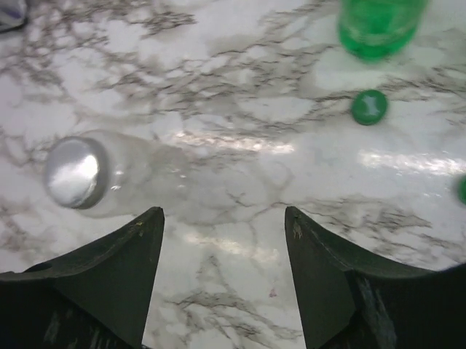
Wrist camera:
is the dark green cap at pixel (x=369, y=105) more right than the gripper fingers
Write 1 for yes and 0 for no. 1
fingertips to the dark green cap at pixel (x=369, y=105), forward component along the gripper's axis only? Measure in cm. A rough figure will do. 12 centimetres
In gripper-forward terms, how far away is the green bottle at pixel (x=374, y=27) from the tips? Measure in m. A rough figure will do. 0.13 metres
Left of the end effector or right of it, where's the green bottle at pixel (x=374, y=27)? Right
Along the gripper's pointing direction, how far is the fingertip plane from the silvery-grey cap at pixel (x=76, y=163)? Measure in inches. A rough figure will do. 2 inches
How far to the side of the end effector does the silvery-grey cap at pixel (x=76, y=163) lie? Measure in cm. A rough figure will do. Left by 11 centimetres
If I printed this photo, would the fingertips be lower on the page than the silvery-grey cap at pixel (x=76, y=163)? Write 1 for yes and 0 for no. 1
